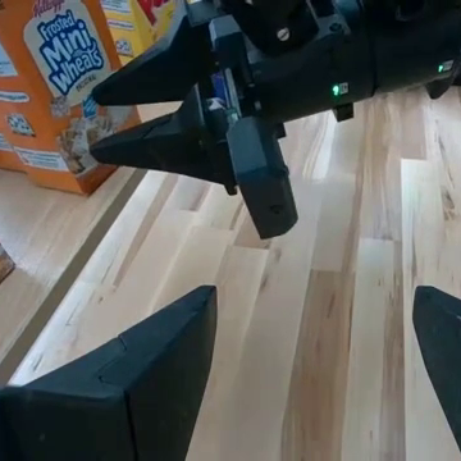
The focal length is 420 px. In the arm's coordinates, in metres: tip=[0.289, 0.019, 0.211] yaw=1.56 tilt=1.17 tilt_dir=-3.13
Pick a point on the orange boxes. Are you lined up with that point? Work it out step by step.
Orange boxes: at (37, 88)
Spot straight below the gripper: below the picture
Error right in the picture: about -0.138 m
Error up in the picture: about 0.139 m
Picture right, in the arm's axes = (cos(yaw), sin(yaw)) = (cos(1.56), sin(1.56)) = (0.011, 1.000)
Picture up, in the arm's axes = (-sin(yaw), cos(yaw)) = (-1.000, 0.011)
Move = error right * picture right + error up * picture up = -0.138 * (0.011, 1.000) + 0.139 * (-1.000, 0.011) = (-0.141, -0.136) m
Goal = tip + move = (0.289, 0.019) + (-0.141, -0.136) = (0.148, -0.117) m
Distance to move = sqrt((-0.141)^2 + (-0.136)^2) = 0.196 m
Lined up (within 0.02 m)? 0.196 >= 0.02, so no
